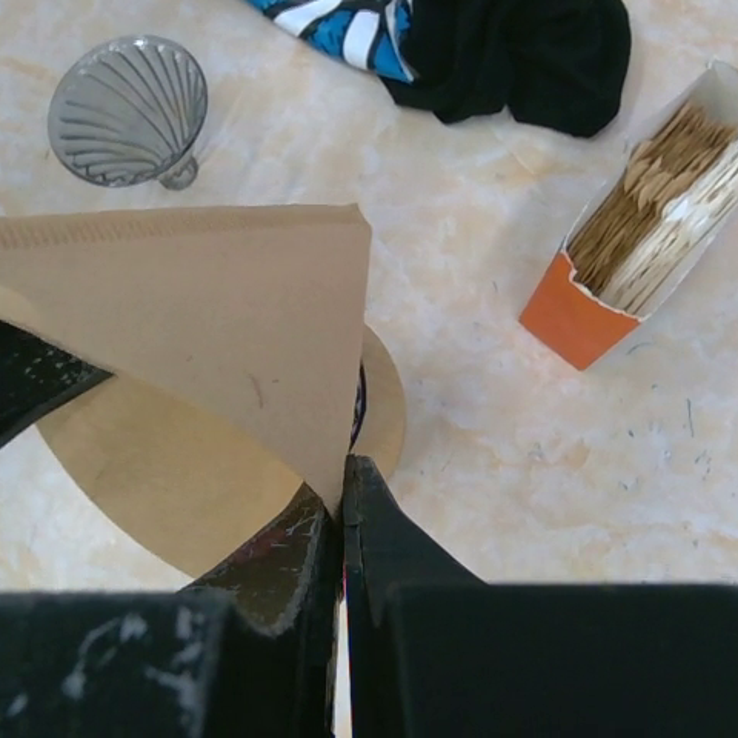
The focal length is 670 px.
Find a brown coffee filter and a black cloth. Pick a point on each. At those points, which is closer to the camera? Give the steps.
Brown coffee filter: at (180, 477), depth: about 16.3 cm
Black cloth: at (529, 54), depth: about 44.9 cm
Depths: 16.3 < 44.9
Answer: brown coffee filter
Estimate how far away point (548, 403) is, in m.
0.441
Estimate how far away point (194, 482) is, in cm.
16.3
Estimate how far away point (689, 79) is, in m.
0.477
